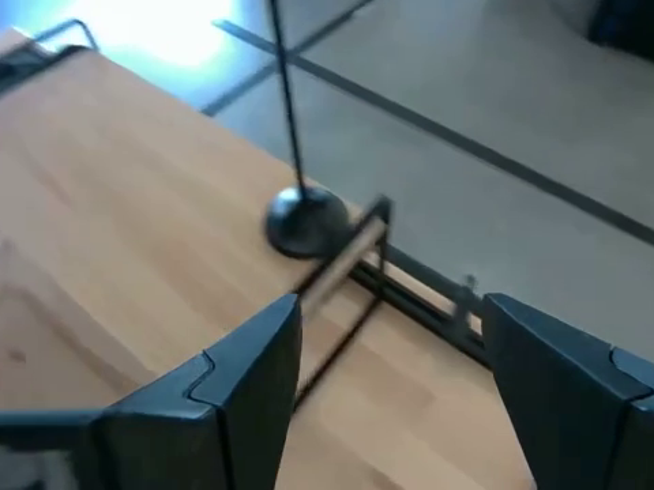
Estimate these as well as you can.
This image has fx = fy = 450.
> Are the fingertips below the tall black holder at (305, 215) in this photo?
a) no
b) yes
b
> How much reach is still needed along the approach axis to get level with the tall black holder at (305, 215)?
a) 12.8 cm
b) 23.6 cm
b
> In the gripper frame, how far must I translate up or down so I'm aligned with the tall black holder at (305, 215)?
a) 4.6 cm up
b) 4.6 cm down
b
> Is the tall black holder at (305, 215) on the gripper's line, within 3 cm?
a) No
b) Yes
a
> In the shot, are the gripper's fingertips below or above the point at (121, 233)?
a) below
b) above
a
